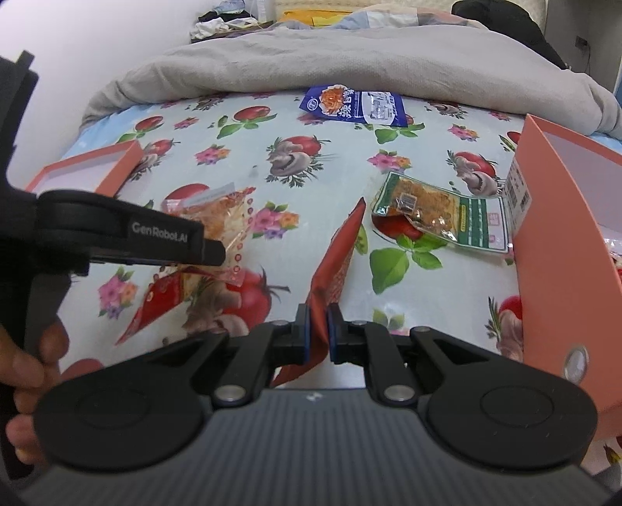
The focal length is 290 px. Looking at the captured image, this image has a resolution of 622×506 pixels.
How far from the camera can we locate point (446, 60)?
482mm

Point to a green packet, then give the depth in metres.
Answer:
[439,210], 0.285 metres

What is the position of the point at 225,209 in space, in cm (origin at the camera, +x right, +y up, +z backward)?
(-7.2, 2.4, -22.3)

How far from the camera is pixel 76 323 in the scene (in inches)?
8.33

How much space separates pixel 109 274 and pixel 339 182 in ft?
0.935

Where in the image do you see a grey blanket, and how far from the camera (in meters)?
(350, 58), 0.494 meters

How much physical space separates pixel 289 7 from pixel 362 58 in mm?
1524

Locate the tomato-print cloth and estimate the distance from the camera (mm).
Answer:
[311,183], 338 mm

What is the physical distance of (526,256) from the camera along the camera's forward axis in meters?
0.219

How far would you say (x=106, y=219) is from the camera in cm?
8.3

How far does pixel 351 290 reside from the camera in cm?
23.5

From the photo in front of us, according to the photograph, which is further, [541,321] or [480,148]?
[480,148]

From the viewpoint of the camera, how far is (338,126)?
1.409 feet

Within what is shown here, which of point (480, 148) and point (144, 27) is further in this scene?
point (144, 27)

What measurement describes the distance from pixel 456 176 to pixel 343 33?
0.633 metres

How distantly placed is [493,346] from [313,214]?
21.6 cm

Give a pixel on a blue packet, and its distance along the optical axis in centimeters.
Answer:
(354, 103), 44.8 centimeters

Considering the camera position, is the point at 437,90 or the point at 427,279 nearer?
the point at 427,279

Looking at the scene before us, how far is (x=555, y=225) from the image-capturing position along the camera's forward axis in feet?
0.554

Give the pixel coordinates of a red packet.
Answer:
(334,265)

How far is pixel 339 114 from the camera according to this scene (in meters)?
0.450

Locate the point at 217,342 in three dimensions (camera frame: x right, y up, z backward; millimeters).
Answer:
(-30, -31, -80)
